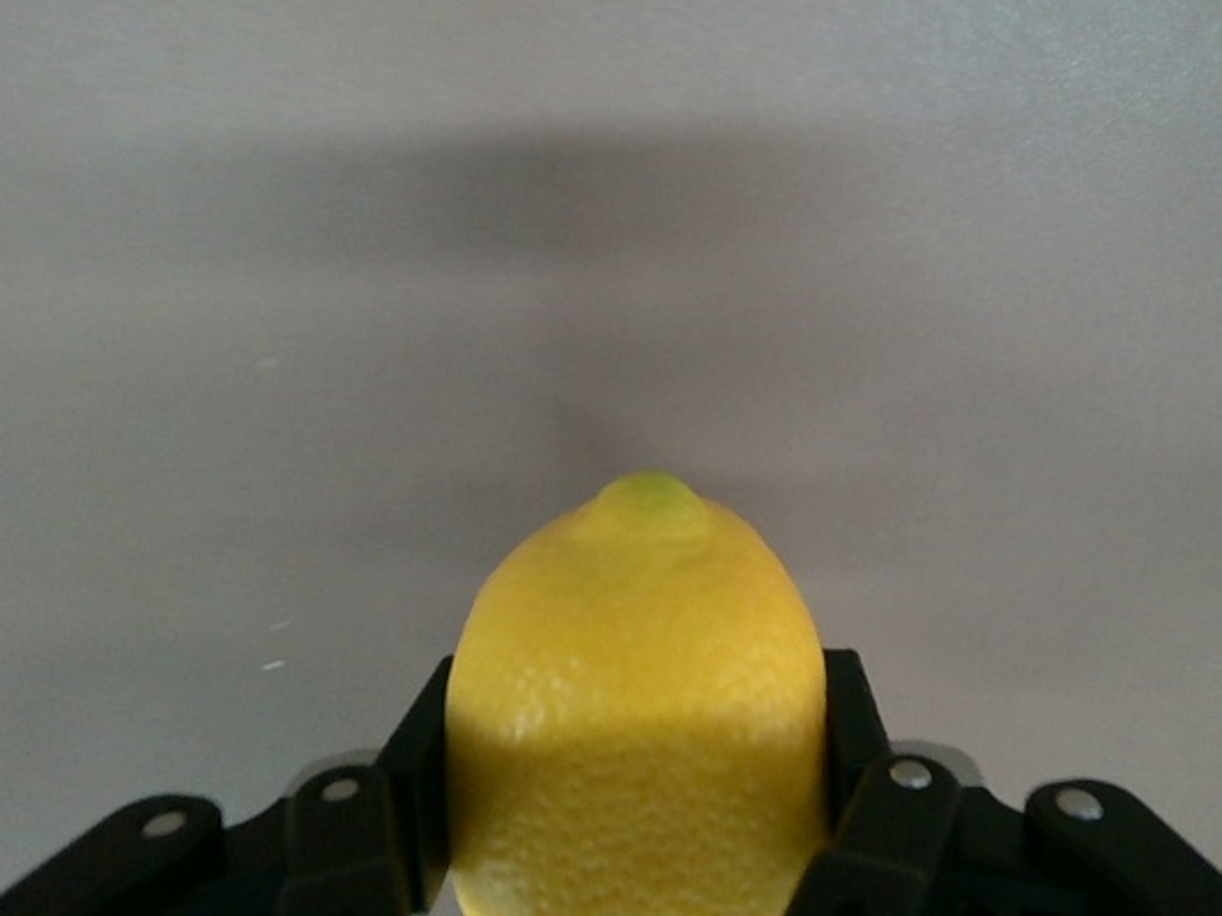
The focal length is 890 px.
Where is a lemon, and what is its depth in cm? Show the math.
Location: (638, 684)
Edges: (447, 693), (822, 693)
Apparent size = 822 - 447 = 375 px
Physical size ≈ 5.7 cm
Distance = focal length · physical size / apparent size = 890 · 5.7 / 375 = 13.5 cm
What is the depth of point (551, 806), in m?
0.123
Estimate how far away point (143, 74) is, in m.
0.229
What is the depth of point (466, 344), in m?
0.242
